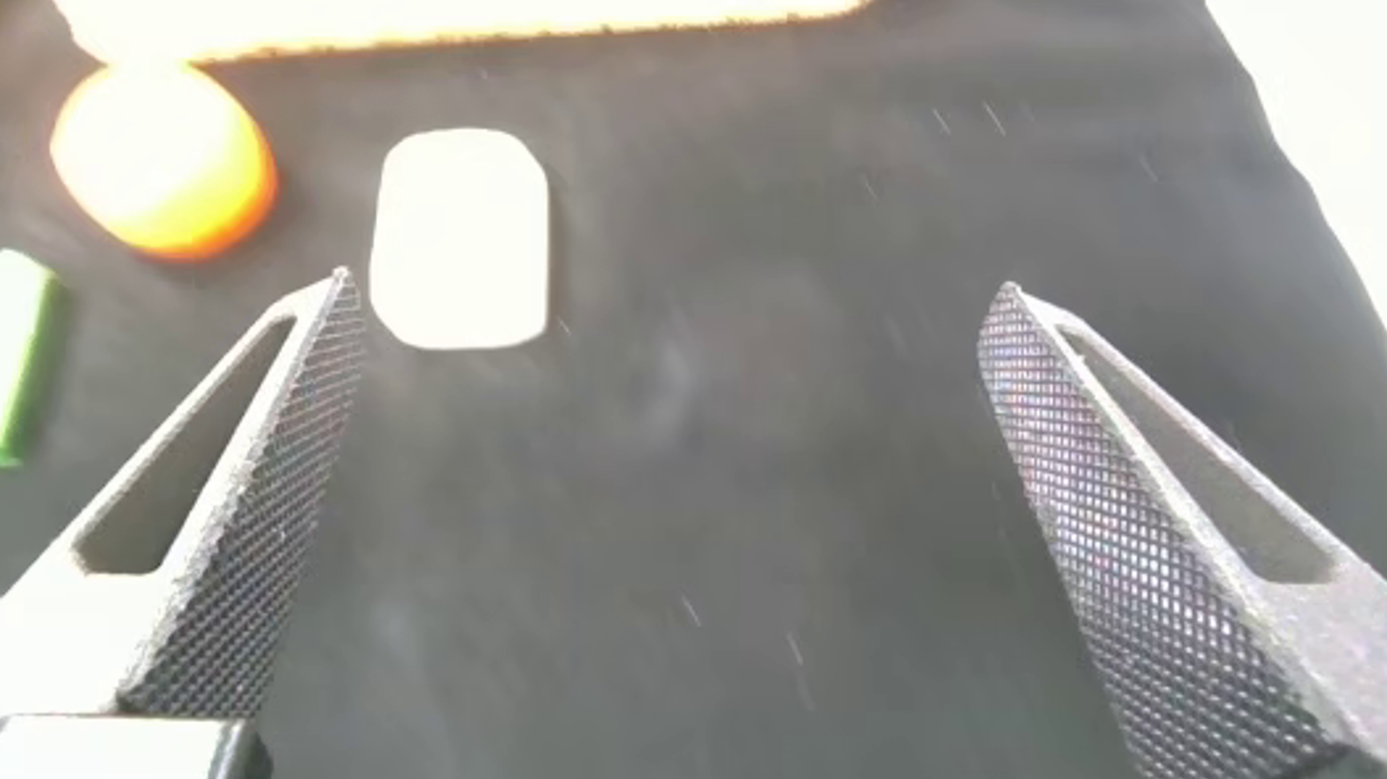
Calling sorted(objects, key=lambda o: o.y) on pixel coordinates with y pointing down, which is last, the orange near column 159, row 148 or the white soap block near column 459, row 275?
the white soap block
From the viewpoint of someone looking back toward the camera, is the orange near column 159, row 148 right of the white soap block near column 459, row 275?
yes
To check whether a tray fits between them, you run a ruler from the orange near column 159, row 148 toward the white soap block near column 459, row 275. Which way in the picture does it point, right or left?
right
